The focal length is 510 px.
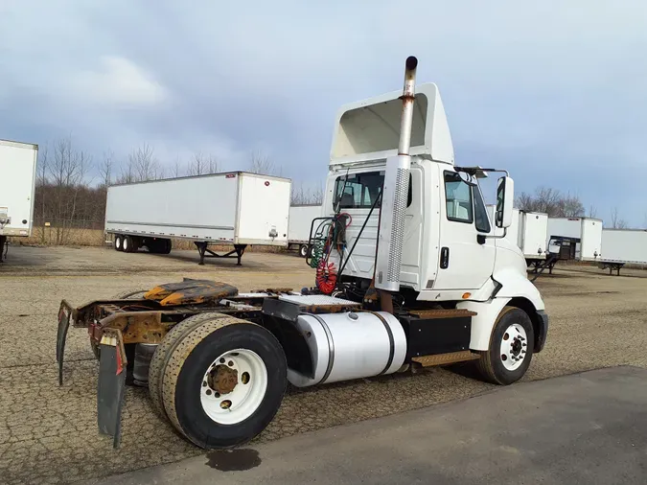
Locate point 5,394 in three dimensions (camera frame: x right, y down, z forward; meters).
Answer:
(-3.03, 1.45, 4.82)

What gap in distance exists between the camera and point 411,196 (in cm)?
571

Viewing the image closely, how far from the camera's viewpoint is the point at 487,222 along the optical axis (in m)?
6.25

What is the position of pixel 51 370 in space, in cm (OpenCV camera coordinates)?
(-305, 143, 568)

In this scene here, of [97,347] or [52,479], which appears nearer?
[52,479]

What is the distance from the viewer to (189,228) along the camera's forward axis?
23.7 metres

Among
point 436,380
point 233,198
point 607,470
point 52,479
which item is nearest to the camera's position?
point 52,479

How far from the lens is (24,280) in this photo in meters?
13.9

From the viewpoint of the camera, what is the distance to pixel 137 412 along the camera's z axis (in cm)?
464

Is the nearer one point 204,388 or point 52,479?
point 52,479

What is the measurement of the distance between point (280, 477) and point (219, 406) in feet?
2.63

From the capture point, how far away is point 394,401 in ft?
18.0

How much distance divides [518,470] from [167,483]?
257 cm

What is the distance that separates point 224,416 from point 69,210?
4533 centimetres

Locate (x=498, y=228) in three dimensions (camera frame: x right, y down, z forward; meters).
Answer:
(2.22, -0.18, 6.42)

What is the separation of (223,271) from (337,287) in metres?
15.1

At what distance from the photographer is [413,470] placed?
12.3 ft

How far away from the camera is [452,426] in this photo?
4699mm

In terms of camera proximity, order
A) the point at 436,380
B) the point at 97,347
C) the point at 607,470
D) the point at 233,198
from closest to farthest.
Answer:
the point at 607,470, the point at 97,347, the point at 436,380, the point at 233,198

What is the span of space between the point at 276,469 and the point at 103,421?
126 cm

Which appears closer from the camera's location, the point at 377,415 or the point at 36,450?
the point at 36,450

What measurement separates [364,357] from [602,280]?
3032 cm

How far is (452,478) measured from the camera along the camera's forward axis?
144 inches
